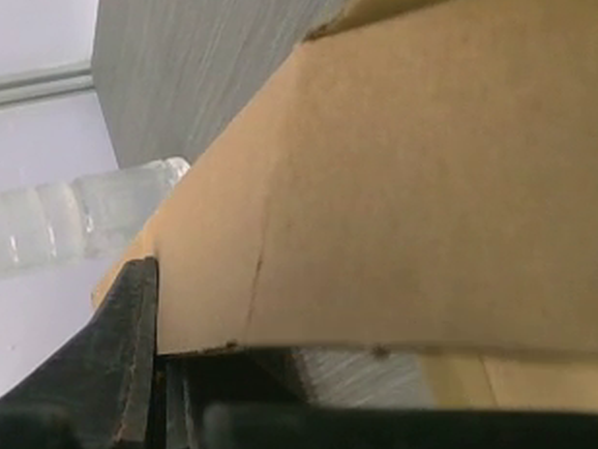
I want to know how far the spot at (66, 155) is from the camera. It's roughly 87.7 cm from the lens.
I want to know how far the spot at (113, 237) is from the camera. It's roughly 54.1 cm from the lens.
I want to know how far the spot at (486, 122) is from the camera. It's roughly 7.4 cm from the lens.
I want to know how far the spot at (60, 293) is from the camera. It's roughly 82.2 cm from the lens.
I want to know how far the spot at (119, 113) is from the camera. It's roughly 75.5 cm from the lens.
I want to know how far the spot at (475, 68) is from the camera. It's roughly 7.6 cm from the lens.
